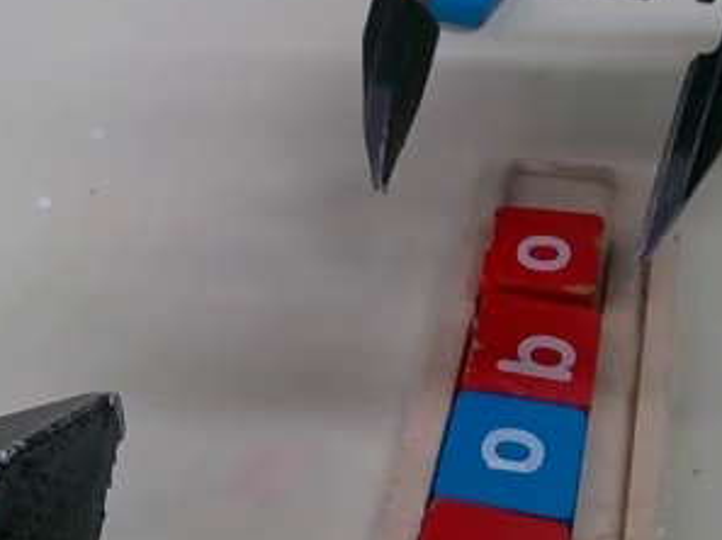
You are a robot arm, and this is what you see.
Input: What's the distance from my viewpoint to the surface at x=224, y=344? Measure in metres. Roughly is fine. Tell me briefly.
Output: About 0.25 metres.
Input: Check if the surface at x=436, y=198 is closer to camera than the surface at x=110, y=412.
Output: no
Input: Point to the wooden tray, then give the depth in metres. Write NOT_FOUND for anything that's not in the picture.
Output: x=635, y=497, 0.21 metres
